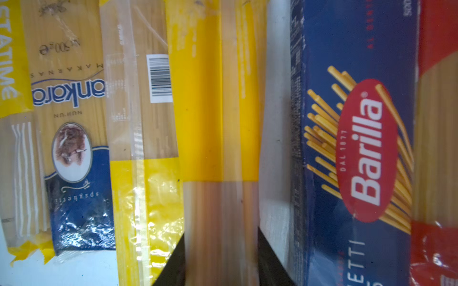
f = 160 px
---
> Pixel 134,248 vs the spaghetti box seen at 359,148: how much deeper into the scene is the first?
~45 mm.
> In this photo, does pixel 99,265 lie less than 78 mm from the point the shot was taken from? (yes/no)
No.
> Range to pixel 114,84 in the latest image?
~140 mm.
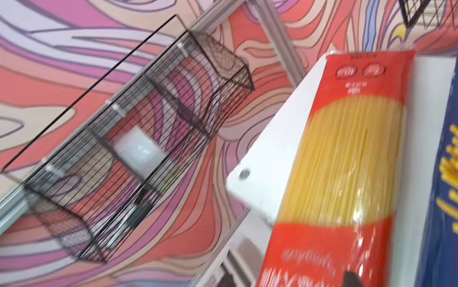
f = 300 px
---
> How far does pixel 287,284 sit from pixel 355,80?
~167 mm.
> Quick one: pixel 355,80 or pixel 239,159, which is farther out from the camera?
Pixel 239,159.
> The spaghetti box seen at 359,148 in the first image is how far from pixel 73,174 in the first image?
~243 mm.
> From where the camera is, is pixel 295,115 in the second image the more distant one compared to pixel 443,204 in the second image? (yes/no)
Yes.
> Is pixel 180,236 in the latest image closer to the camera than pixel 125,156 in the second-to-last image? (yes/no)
No.
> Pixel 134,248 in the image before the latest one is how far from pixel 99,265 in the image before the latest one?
~92 mm.
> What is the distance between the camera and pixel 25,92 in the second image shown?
~522 mm.
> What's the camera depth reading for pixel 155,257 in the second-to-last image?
~145 mm.
